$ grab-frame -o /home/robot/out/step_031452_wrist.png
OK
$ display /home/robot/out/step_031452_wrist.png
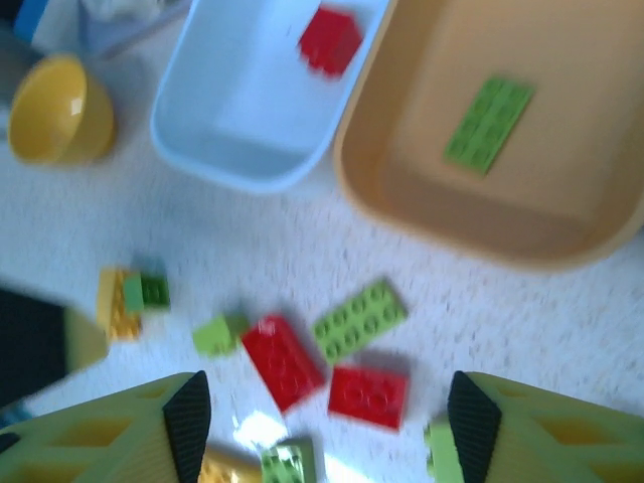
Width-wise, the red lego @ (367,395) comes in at 1.3 in.
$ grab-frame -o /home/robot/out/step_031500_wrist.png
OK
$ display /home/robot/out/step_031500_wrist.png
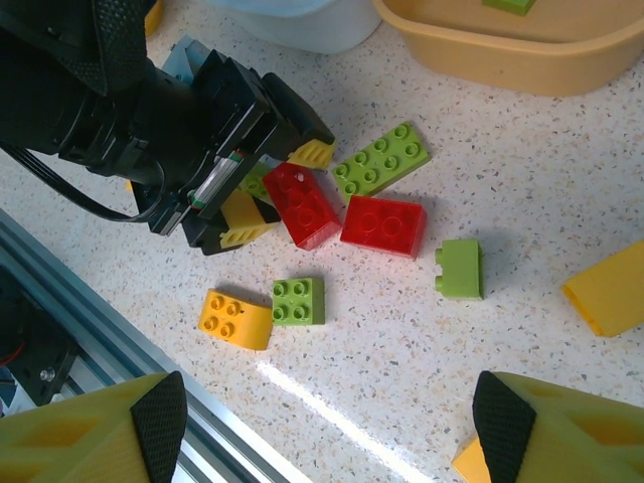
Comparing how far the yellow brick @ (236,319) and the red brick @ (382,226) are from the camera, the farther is the yellow brick.
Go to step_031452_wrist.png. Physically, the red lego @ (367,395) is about 1.9 in in length.
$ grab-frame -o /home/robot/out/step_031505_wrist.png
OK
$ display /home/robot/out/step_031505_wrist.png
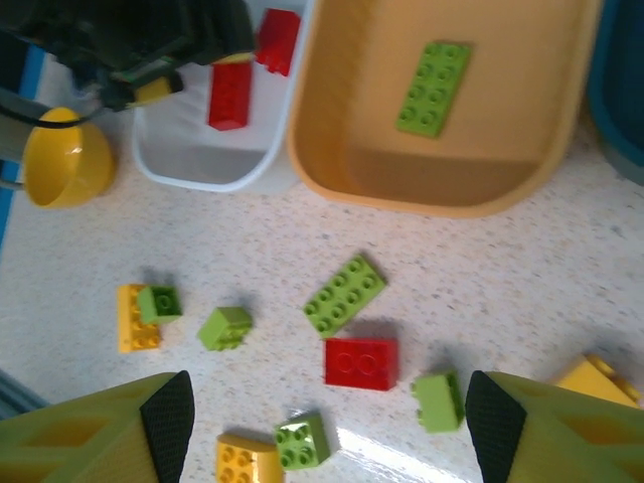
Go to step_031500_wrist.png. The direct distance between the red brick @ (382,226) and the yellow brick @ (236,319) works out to 5.0 in.
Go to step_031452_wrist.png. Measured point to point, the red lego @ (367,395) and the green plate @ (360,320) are 2.0 in apart.
